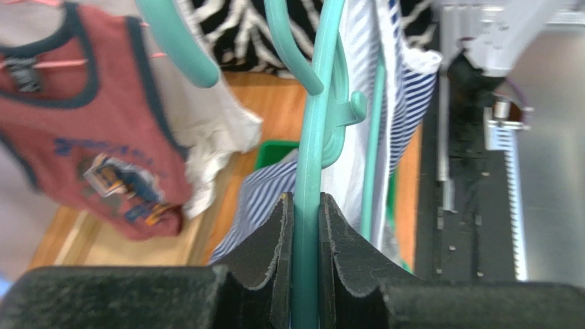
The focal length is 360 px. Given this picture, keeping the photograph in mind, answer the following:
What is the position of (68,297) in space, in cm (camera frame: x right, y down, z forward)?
(-2.0, 1.2, 3.3)

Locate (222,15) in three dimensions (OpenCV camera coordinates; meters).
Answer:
(-0.138, -0.293, 0.710)

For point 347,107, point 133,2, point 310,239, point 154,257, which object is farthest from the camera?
point 154,257

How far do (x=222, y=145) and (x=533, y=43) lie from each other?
0.68 m

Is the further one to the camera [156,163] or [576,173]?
[576,173]

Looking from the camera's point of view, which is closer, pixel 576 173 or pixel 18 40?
pixel 18 40

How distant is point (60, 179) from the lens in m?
0.58

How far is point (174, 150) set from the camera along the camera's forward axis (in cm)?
50.6

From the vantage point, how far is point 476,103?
0.59 m

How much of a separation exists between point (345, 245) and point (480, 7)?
916 mm

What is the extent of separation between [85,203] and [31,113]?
16.6 centimetres

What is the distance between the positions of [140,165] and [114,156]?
0.04 m

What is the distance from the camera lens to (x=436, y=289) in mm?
32

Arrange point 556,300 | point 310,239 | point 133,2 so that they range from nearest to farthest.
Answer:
point 556,300 → point 310,239 → point 133,2

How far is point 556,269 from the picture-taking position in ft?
1.75

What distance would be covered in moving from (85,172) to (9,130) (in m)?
0.12

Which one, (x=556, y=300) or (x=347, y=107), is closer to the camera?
(x=556, y=300)

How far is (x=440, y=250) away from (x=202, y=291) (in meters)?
0.62

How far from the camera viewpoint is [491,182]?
612mm

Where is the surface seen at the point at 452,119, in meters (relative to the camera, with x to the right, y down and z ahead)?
(0.308, -0.086, 0.677)

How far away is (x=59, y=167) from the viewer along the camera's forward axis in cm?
57.8

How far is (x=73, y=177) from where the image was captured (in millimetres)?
586

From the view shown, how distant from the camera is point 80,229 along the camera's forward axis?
67.8cm
